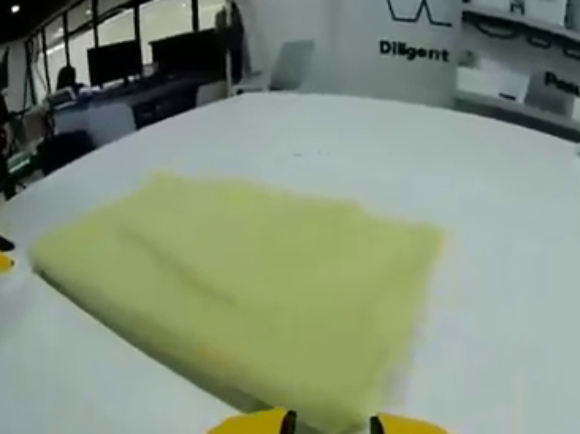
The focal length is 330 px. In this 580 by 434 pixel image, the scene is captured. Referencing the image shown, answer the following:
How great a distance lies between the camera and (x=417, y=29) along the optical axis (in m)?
2.10

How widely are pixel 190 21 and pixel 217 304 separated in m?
3.99

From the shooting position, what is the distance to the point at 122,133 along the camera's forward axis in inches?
79.70

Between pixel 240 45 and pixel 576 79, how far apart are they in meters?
2.55

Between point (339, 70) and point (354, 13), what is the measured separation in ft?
1.64

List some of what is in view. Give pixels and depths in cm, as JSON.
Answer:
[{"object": "garment", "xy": [252, 284], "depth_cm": 22.5}]

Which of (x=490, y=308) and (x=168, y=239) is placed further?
(x=168, y=239)

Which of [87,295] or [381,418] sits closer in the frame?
[381,418]

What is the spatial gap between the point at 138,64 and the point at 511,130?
9.900 feet

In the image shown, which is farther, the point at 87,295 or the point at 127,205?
the point at 127,205

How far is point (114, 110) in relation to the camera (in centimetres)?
195.1

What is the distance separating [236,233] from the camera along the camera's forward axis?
11.47 inches

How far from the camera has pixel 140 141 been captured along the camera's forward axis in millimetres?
647

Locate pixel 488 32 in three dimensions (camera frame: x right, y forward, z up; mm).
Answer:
(1379, 1851, 1406)

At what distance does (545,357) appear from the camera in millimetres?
156

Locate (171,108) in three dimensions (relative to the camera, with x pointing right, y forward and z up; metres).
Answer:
(-0.841, 2.201, 0.787)

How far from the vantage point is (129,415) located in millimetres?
144

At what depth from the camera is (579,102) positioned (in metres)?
1.38
